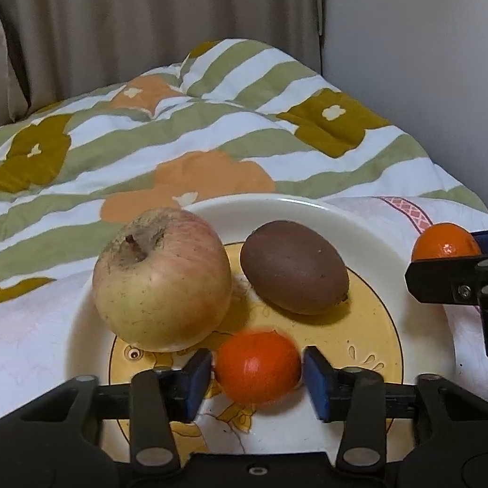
What gripper opening do I need for the brown kiwi?
(A) 2.5 cm
(B) 5.0 cm
(C) 1.3 cm
(D) 0.6 cm
Answer: (B)
From where this photo was taken, how far away is the apple?
(A) 9.4 cm
(B) 5.9 cm
(C) 15.1 cm
Answer: (C)
At what distance from the camera does the brown kiwi appear?
(A) 67.7 cm
(B) 129.6 cm
(C) 35.3 cm
(D) 18.4 cm
Answer: (D)
depth from camera for the cream plate
(A) 4.4 cm
(B) 2.0 cm
(C) 20.9 cm
(D) 9.5 cm
Answer: (C)
how far the brown kiwi located at (294, 270) from the apple located at (162, 279)
(A) 15.4 cm
(B) 33.8 cm
(C) 3.2 cm
(D) 7.0 cm
Answer: (D)
Can you tell how far the blurred mandarin is from the camera?
(A) 14.3 cm
(B) 6.6 cm
Answer: (A)
